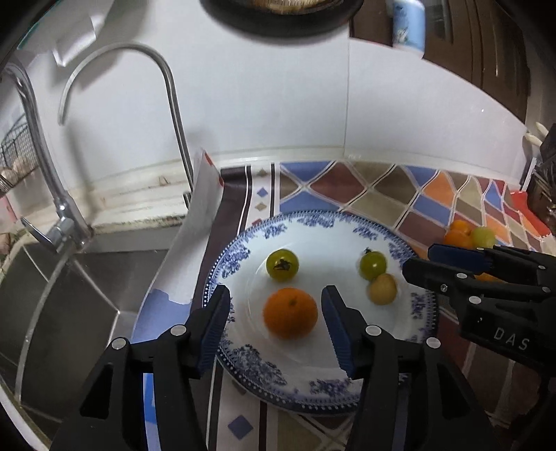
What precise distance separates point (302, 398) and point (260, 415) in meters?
0.034

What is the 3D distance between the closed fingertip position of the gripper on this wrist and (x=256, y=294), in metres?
0.060

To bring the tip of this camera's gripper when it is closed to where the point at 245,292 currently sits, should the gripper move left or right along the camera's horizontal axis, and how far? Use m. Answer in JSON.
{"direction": "left", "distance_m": 0.026}

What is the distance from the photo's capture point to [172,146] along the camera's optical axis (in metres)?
0.295

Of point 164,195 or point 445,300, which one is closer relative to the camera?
point 445,300

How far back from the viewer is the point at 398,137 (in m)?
0.297

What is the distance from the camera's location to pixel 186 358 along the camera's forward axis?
65mm

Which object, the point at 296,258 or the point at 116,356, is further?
the point at 296,258

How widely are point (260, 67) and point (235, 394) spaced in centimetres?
36.3

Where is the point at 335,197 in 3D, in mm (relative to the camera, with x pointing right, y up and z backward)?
(90, 57, -307)

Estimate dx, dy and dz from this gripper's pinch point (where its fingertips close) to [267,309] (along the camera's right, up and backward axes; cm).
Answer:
(-0.5, -1.8, -1.5)

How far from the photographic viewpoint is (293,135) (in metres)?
0.300

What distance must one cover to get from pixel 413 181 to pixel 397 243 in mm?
180

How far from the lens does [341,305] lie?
0.094m

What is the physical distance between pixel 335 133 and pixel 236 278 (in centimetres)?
26.1

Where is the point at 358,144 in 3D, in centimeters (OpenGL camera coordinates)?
(13.7, 15.1, -31.1)

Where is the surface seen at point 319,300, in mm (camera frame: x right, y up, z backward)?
(39, -57, -180)

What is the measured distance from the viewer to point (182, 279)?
7.95 inches

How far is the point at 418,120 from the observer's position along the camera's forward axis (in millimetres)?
271

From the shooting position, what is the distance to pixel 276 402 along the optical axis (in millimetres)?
107

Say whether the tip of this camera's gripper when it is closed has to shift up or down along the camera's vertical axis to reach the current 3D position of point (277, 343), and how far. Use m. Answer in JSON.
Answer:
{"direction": "down", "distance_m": 0.048}

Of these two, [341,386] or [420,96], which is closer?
[341,386]

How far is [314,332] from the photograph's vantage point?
156 millimetres

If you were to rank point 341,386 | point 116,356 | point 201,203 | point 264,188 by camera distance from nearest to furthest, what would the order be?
point 116,356 → point 341,386 → point 201,203 → point 264,188

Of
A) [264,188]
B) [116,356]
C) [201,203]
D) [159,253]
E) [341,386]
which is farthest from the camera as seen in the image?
[264,188]

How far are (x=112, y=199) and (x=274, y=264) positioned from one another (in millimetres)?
366

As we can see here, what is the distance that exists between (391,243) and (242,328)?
0.180 m
